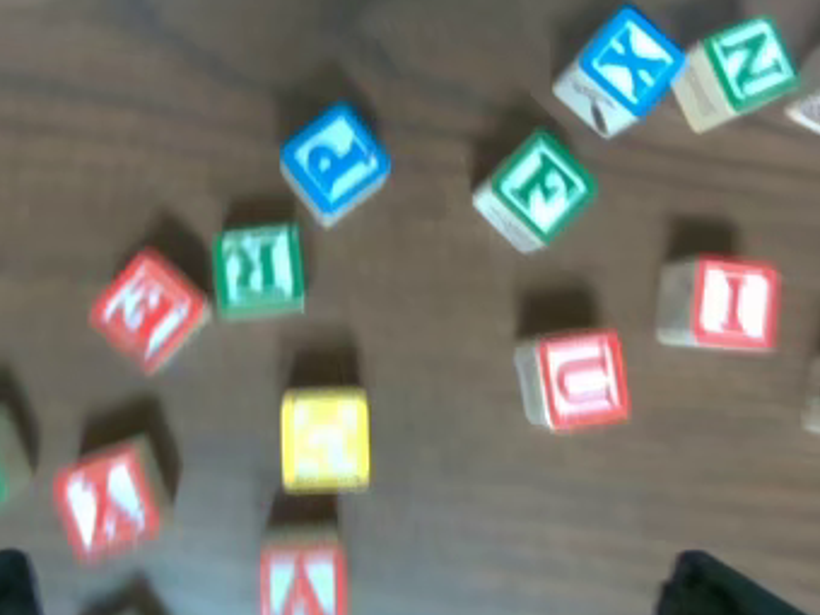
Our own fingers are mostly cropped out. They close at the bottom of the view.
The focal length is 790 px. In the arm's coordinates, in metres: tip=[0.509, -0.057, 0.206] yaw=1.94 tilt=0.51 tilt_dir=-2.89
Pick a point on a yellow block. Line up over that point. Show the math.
Yellow block: at (324, 418)
Going straight down, the gripper lands at: (303, 442)
Offset right in the image ≈ 0.006 m
Offset up in the image ≈ 0.008 m
Image right, in the arm's axes = (cos(yaw), sin(yaw)) = (cos(1.94), sin(1.94)) = (-0.361, 0.933)
Image up, in the arm's axes = (-sin(yaw), cos(yaw)) = (-0.933, -0.361)
Move = offset right × image right + offset up × image up = 0.006 × (-0.361, 0.933) + 0.008 × (-0.933, -0.361) = (-0.010, 0.003) m
Target = tip + move = (0.509, -0.057) + (-0.010, 0.003) = (0.499, -0.054) m
Distance to move = √((-0.010)² + 0.003²) = 0.010 m
Lined up to begin with (within 0.02 m)? 0.010 < 0.02, so yes
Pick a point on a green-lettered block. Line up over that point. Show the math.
Green-lettered block: at (259, 266)
Going straight down, the gripper lands at: (303, 442)
Offset right in the image ≈ -0.017 m
Offset up in the image ≈ 0.061 m
Image right, in the arm's axes = (cos(yaw), sin(yaw)) = (cos(1.94), sin(1.94)) = (-0.361, 0.933)
Image up, in the arm's axes = (-sin(yaw), cos(yaw)) = (-0.933, -0.361)
Move = offset right × image right + offset up × image up = -0.017 × (-0.361, 0.933) + 0.061 × (-0.933, -0.361) = (-0.051, -0.038) m
Target = tip + move = (0.509, -0.057) + (-0.051, -0.038) = (0.458, -0.095) m
Distance to move = √((-0.051)² + (-0.038)²) = 0.064 m
Lined up to begin with (within 0.02 m)? 0.064 ≥ 0.02, so no
